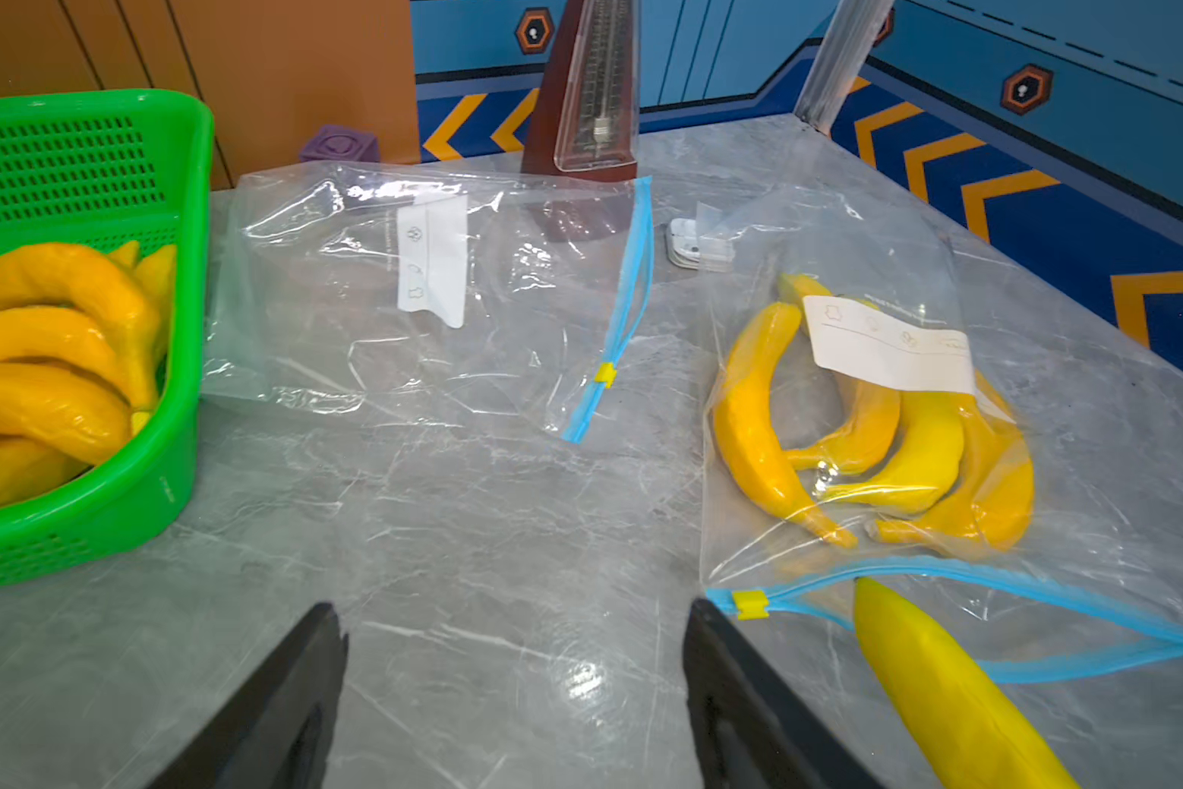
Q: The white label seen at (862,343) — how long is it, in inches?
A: 4.2 in
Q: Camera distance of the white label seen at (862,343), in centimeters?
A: 31.6 cm
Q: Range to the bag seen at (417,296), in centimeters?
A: 37.2 cm
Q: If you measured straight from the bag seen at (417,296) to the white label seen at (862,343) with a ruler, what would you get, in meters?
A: 0.294 m
